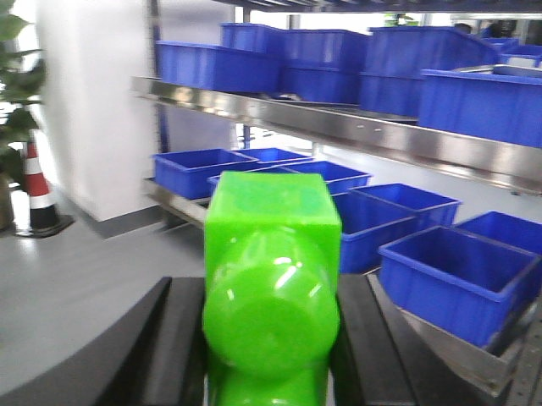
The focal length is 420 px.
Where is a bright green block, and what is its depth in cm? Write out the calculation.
Pixel: (273, 224)
Edge pixels: (206, 288), (335, 291)
Size in pixels = √((335 - 206)² + (291 - 288)²) = 129 px
Physical size ≈ 2.8 cm
Depth = focal length × physical size / size in pixels = 420 × 2.8 / 129 = 9.1 cm
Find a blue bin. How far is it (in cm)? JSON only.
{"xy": [463, 282], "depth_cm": 105.2}
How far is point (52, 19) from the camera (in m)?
2.102
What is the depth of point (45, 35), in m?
2.229
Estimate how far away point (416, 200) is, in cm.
193.8
